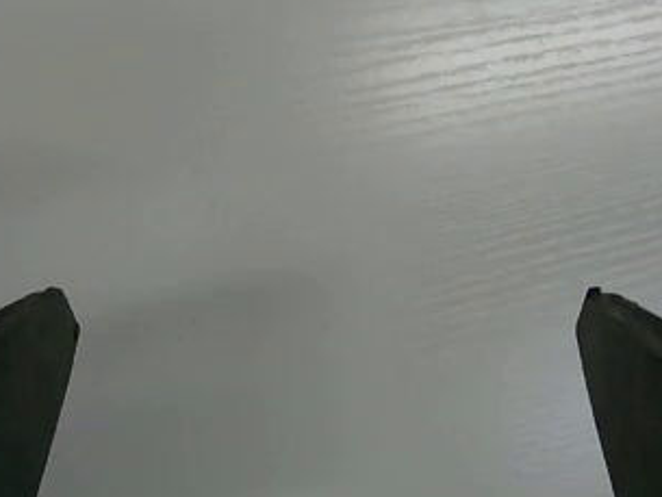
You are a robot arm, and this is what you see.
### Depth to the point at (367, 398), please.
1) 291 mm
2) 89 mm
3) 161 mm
1

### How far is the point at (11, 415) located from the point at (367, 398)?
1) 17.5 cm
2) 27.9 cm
1

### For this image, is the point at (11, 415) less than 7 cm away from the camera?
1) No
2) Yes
1

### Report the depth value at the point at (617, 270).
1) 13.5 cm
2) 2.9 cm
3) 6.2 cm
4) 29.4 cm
4

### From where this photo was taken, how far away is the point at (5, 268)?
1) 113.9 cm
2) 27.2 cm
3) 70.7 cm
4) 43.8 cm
2

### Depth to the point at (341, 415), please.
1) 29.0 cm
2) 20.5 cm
1

